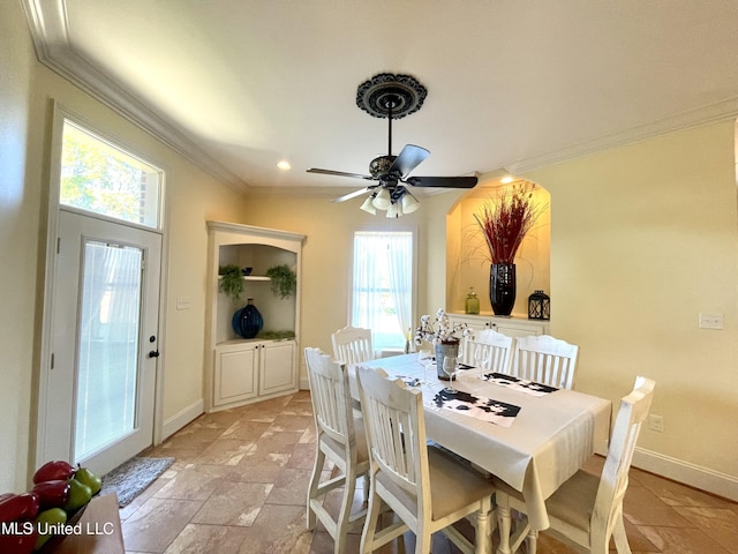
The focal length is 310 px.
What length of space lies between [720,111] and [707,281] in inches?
48.4

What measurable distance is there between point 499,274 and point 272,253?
303 centimetres

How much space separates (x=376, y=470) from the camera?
5.09 ft

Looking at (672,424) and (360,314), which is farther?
(360,314)

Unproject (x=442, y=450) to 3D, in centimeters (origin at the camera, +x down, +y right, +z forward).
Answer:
(99, 42, 175)

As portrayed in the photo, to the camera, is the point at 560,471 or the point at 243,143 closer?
the point at 560,471

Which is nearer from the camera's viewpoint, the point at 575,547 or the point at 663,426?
the point at 575,547

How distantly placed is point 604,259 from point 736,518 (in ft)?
6.25

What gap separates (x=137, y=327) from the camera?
2.57 meters

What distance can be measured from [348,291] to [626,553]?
336 centimetres

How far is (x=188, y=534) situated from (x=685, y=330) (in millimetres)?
3702

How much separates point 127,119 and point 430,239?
10.9 feet

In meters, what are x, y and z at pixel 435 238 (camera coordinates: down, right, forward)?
(-0.52, 0.89, 4.12)

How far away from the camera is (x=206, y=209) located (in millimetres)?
3479

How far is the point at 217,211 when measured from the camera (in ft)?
12.0

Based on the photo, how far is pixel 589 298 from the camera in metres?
2.85

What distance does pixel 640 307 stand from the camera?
2.57 metres

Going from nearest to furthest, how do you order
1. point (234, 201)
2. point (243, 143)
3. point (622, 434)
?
1. point (622, 434)
2. point (243, 143)
3. point (234, 201)

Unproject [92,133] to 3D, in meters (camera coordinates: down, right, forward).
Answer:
(-0.98, -1.89, 2.11)

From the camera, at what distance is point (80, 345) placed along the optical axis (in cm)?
207

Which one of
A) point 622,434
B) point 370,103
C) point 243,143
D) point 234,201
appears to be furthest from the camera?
point 234,201

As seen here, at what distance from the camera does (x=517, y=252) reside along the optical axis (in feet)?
12.6

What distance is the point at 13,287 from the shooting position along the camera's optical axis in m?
1.58
